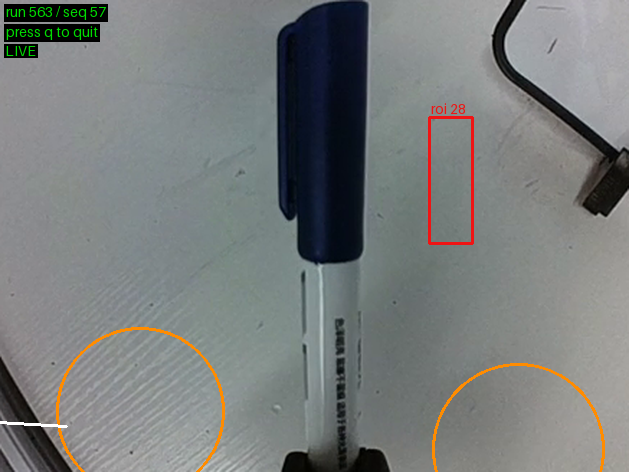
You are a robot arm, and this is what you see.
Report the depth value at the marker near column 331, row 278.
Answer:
8.1 centimeters
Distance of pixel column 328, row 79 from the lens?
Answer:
7.3 centimeters
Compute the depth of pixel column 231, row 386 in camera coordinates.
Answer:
19.9 centimeters
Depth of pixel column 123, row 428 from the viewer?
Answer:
19.4 centimeters
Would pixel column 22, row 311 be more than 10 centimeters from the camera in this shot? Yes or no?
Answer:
Yes
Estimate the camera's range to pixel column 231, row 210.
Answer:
21.9 centimeters
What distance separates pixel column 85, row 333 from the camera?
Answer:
20.5 centimeters
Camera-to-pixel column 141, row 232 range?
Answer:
21.7 centimeters
